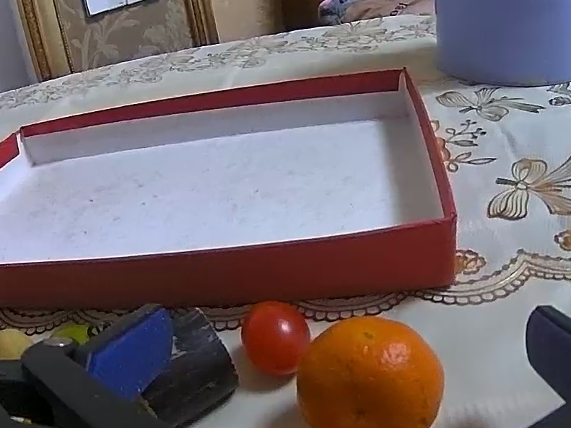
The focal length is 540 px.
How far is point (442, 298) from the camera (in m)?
0.212
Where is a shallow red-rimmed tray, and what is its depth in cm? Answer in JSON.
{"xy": [301, 188], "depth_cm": 30.2}
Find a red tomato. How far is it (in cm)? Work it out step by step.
Pixel: (273, 331)
Edges: (258, 368), (290, 304)
Size in pixels = sqrt((290 - 258)^2 + (368 - 304)^2) = 72 px
True size: about 2.5 cm
Depth = focal length * true size / size in pixels = 540 * 2.5 / 72 = 18.8 cm
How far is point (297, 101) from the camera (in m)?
0.371
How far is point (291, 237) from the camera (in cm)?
26.0
